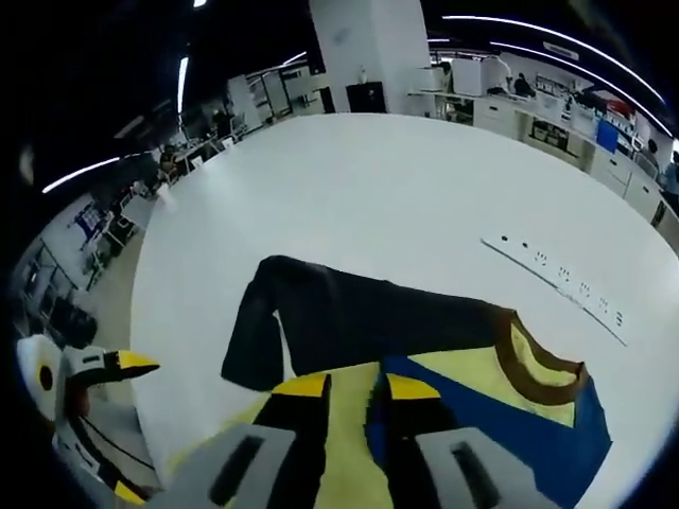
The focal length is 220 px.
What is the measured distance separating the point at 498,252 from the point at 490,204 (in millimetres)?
117

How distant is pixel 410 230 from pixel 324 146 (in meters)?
0.491

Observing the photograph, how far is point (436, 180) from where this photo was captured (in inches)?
14.82

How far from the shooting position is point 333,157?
538 millimetres

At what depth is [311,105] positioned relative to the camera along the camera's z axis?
4.853 meters

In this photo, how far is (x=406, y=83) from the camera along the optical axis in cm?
172.8

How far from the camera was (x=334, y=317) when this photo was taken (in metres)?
0.222

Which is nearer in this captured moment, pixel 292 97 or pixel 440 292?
pixel 440 292

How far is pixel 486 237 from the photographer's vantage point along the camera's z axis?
26.5 cm

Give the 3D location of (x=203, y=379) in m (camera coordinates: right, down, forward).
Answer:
(-0.178, 0.129, 0.202)

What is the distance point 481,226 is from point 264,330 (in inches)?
12.38

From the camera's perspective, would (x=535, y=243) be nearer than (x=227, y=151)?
Yes

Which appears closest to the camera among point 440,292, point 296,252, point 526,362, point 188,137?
point 526,362

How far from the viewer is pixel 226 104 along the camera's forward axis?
13.124 ft

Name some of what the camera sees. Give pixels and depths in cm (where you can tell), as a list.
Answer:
- dark sleeve [340, 314]: 22.4 cm
- white pillar [366, 48]

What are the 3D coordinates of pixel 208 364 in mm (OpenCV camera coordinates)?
(-174, 113, 215)

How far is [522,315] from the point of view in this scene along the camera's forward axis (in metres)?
0.186

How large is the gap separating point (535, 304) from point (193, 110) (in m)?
6.961
